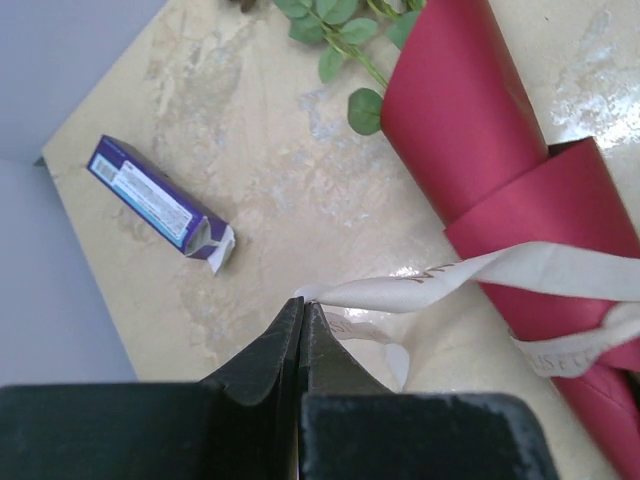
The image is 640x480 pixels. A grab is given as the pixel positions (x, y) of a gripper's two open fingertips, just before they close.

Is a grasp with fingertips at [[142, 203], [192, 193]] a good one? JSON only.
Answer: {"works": false, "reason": "too_narrow"}

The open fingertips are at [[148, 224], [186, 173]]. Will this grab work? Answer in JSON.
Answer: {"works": true}

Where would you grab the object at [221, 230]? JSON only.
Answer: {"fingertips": [[138, 219], [182, 165]]}

